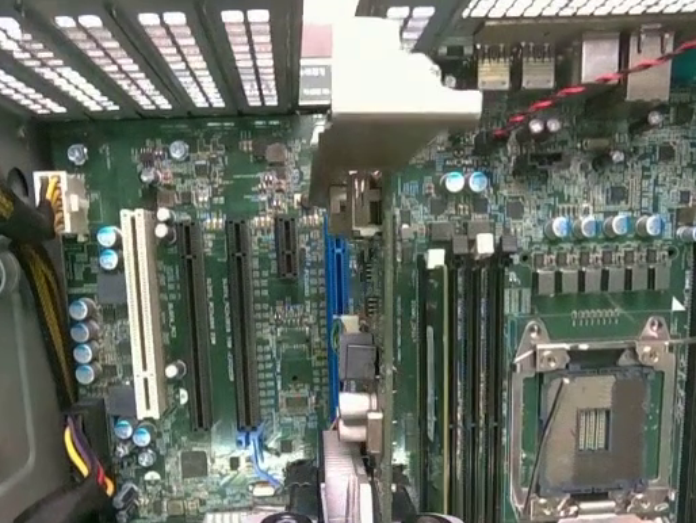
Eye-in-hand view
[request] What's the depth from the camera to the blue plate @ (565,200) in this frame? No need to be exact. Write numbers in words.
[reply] Blue plate not visible.
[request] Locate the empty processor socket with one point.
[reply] (589,428)
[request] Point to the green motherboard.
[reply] (236,171)
